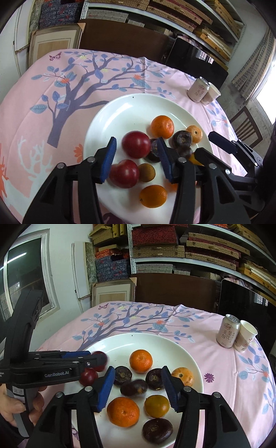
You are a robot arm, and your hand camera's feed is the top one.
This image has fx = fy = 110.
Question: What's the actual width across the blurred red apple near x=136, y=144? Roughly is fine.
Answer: 38 mm

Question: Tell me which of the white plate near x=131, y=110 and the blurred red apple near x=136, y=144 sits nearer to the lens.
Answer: the blurred red apple

